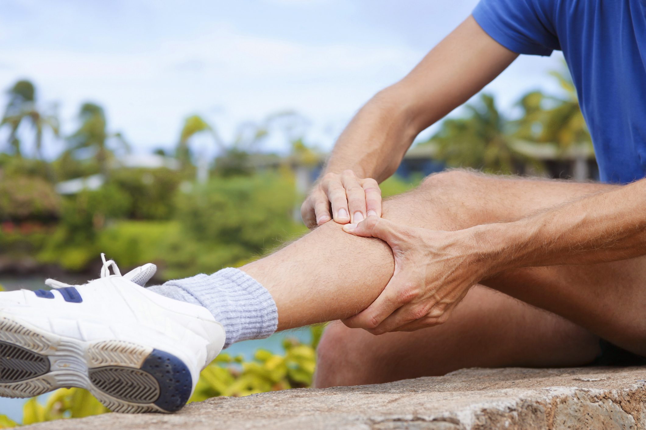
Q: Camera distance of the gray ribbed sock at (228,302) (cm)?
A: 81.7 centimeters, roughly.
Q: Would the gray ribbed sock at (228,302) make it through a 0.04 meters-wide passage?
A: no
